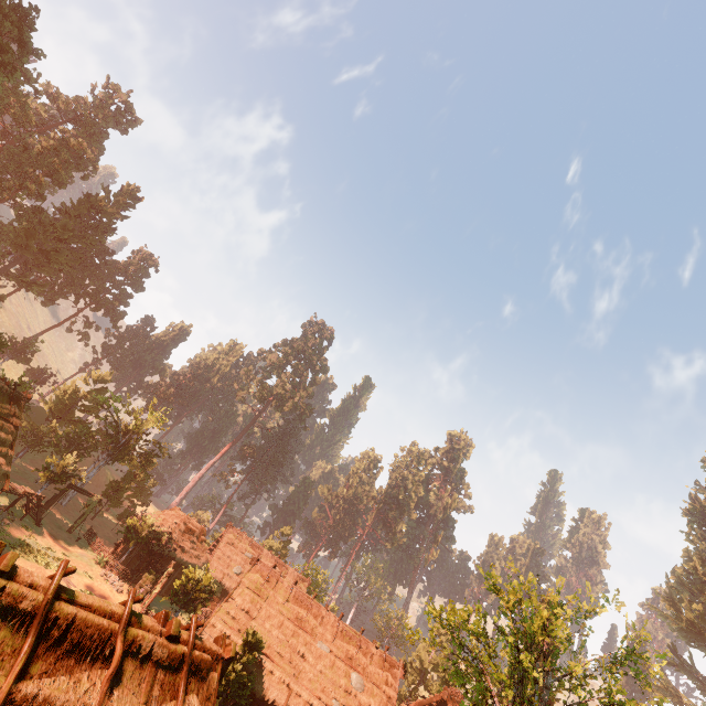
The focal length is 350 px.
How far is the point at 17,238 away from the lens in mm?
46469

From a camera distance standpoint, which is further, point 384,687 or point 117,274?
point 117,274

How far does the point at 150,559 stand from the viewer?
31953mm

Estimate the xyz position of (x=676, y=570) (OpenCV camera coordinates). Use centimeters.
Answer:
(6111, 4112, 6662)

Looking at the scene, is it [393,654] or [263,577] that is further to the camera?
[393,654]

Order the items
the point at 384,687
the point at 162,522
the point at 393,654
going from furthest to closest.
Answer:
the point at 393,654, the point at 162,522, the point at 384,687

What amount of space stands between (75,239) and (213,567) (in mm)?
52447

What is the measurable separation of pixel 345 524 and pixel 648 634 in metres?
65.8

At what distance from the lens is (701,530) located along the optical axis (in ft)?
232

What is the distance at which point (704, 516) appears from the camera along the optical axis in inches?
2813

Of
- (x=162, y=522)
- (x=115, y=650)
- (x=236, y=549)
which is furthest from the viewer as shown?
(x=236, y=549)

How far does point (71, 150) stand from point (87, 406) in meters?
36.1

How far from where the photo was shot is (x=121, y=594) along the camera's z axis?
28.8 meters

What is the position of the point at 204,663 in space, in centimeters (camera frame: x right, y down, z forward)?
(-369, 772, 878)

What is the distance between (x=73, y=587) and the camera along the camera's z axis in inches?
959

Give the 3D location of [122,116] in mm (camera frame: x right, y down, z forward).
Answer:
(-37831, -38920, 58062)

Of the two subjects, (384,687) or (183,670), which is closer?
(183,670)

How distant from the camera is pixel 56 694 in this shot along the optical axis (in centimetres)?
616

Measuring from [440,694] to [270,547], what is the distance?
29.3 metres

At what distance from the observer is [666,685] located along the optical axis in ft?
195

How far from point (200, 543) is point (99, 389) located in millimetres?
27477

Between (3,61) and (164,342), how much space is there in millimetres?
54125

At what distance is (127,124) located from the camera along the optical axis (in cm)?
5803
